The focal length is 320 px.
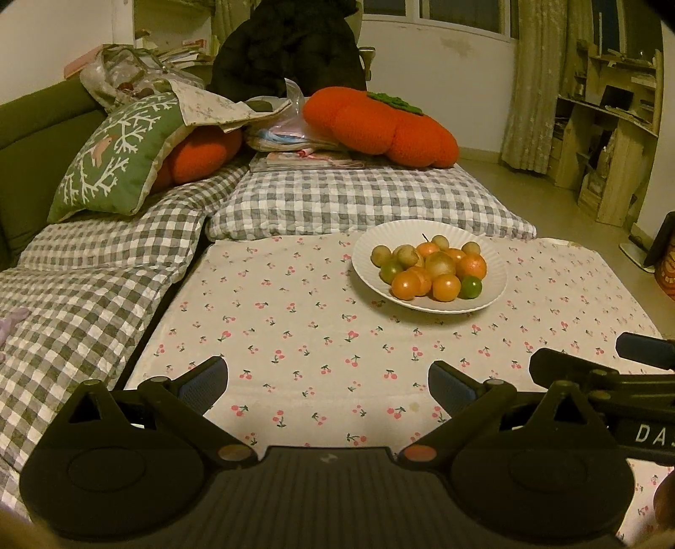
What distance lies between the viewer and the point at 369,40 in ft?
5.58

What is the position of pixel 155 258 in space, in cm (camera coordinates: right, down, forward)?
(-26.9, -4.8, 43.7)

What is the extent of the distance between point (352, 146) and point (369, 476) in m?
0.61

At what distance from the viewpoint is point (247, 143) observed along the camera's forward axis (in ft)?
2.29

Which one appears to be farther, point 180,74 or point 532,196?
point 532,196

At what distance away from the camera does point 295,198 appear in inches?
20.24

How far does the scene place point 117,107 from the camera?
25.45 inches

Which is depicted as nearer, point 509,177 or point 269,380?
point 269,380

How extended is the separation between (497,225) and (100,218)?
0.79m

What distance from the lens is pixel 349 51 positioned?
3.159 ft

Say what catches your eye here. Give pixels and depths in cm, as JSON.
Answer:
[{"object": "white ridged plate", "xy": [367, 258], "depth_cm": 41.5}, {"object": "green pillow", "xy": [114, 156], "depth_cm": 44.0}, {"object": "cherry-print cloth", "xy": [295, 330], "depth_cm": 36.6}, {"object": "orange pumpkin pillow", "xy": [380, 127], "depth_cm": 54.0}]

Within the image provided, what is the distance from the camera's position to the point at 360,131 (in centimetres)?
54.3

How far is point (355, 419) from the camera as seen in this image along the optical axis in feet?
0.90

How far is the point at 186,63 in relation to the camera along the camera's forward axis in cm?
100.5

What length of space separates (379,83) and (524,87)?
1070 millimetres

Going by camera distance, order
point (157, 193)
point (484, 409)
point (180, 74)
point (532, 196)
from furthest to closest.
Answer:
point (532, 196) → point (180, 74) → point (157, 193) → point (484, 409)

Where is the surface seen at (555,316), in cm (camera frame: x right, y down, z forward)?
(32.2, 3.9, 36.0)

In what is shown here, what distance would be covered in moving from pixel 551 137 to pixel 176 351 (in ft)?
8.30
